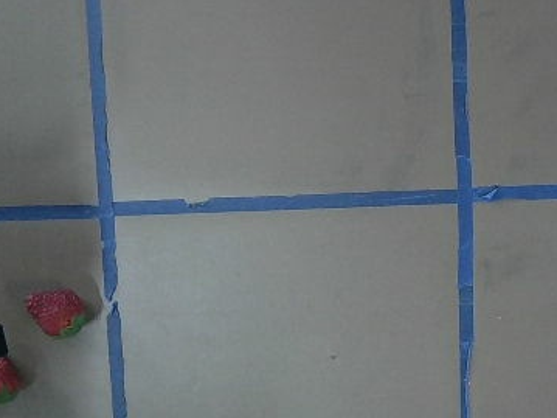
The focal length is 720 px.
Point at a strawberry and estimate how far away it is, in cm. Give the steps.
Location: (59, 313)
Opposite edges: (57, 289), (57, 336)
Apparent span = 336 - 289 = 47 px
Physical span ≈ 3.0 cm
Depth = focal length × physical span / apparent span = 720 × 3.0 / 47 = 46.0 cm
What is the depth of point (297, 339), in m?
0.497
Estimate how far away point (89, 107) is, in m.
0.483
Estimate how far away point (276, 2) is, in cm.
47.4
